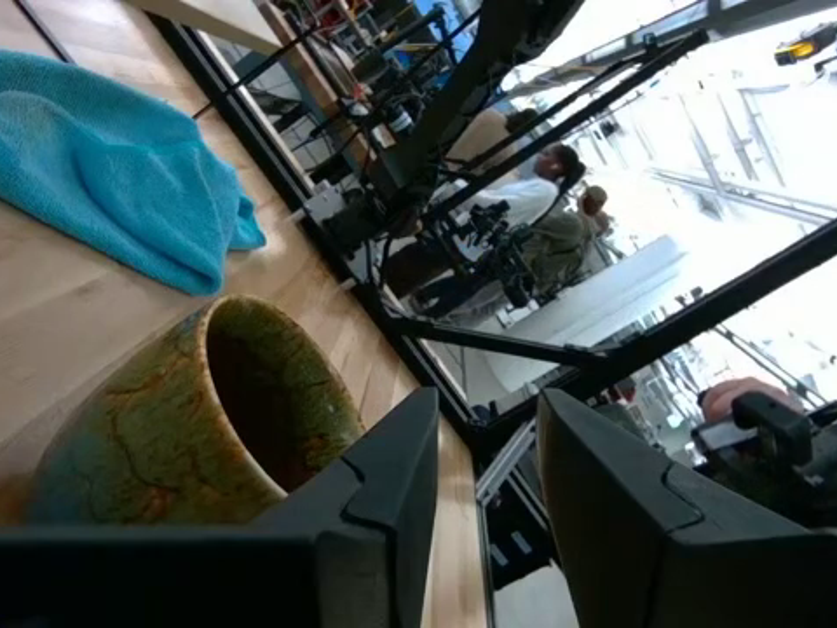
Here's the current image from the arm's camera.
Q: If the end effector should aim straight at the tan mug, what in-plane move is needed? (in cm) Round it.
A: left 8 cm and down 3 cm
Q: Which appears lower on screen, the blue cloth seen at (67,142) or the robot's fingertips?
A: the robot's fingertips
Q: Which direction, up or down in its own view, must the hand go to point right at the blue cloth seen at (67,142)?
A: up
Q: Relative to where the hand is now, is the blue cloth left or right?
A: left
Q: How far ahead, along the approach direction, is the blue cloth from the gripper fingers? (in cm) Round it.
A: roughly 27 cm
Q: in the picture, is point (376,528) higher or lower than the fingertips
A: lower
